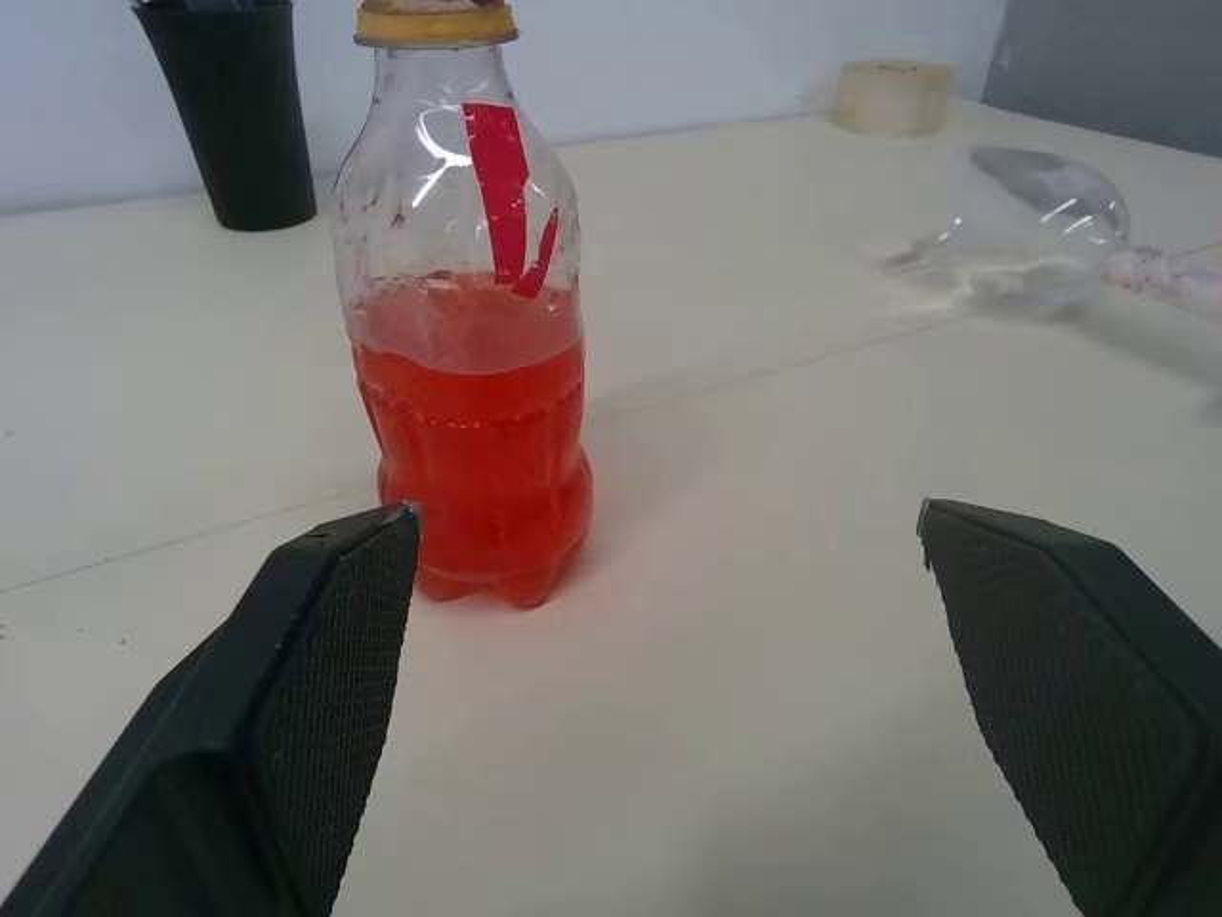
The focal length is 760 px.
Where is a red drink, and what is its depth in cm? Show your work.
Position in the image: (472, 447)
Edges: (343, 309), (579, 296)
Apparent size = sqrt((579 - 343)**2 + (309 - 296)**2) = 236 px
Real size ~ 5.5 cm
Distance from the camera = focal length * real size / apparent size = 760 * 5.5 / 236 = 17.7 cm
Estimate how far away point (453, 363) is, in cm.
16.7
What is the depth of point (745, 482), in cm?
25.5
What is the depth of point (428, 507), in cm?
19.1
